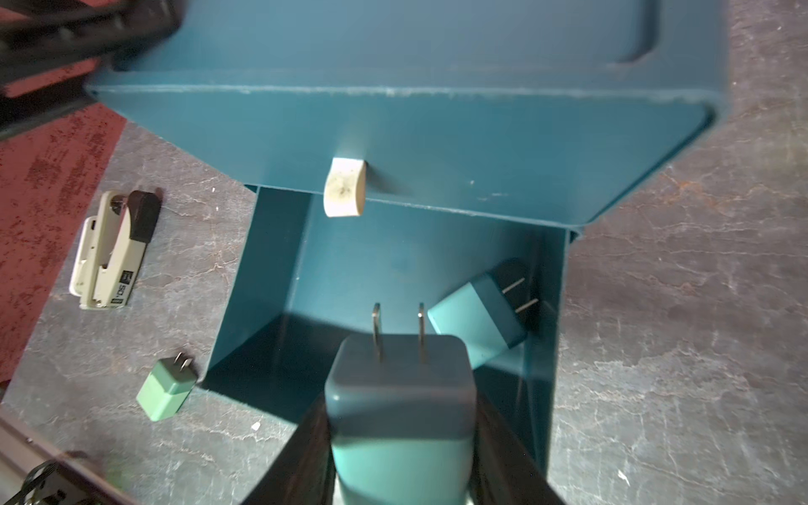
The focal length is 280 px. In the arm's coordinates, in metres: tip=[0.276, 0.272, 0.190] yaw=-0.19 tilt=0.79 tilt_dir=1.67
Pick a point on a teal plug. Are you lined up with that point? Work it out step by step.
Teal plug: pixel (400, 380)
Going straight down, the gripper lands at: (400, 409)
Error right in the picture ≈ 0.007 m
Error up in the picture ≈ 0.013 m
Picture right, in the arm's axes = (cos(yaw), sin(yaw)) = (cos(-0.19), sin(-0.19)) = (0.982, -0.189)
Picture up, in the arm's axes = (-sin(yaw), cos(yaw)) = (0.189, 0.982)
Move = error right · picture right + error up · picture up = 0.007 · (0.982, -0.189) + 0.013 · (0.189, 0.982) = (0.009, 0.011) m
Goal = tip + move = (0.276, 0.272) + (0.009, 0.011) = (0.285, 0.283) m
Length of the move = √(0.009² + 0.011²) = 0.014 m
Lined up (within 0.02 m)? 0.014 < 0.02, so yes
